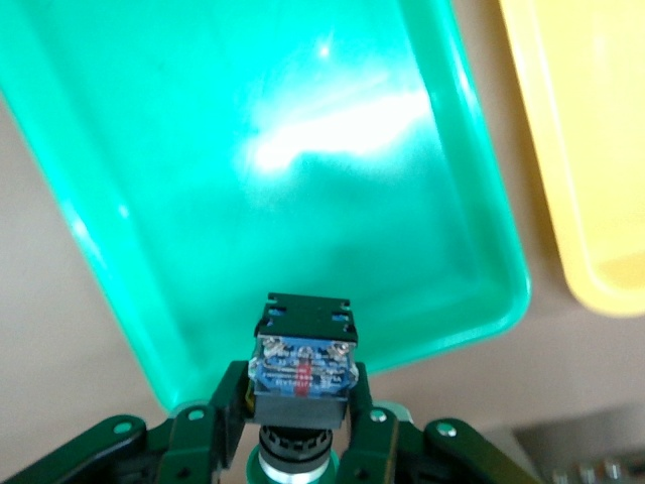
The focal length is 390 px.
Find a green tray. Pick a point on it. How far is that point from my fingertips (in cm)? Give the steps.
Where the fingertips would meet: at (299, 385), depth: about 16.4 cm
Green tray: at (234, 151), depth: about 25.0 cm
Ahead = object depth - fingertip depth = 25.0 - 16.4 = 8.6 cm
Right of the fingertips: about -4.7 cm
Down from the fingertips: about -11.9 cm
Distance = sqrt(ahead^2 + right^2 + down^2) = sqrt(8.6^2 + (-4.7)^2 + (-11.9)^2) = 15.4 cm
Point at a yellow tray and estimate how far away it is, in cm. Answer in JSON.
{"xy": [578, 49], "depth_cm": 22.4}
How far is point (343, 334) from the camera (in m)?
0.133
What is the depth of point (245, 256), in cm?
26.4
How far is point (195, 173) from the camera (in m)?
0.254
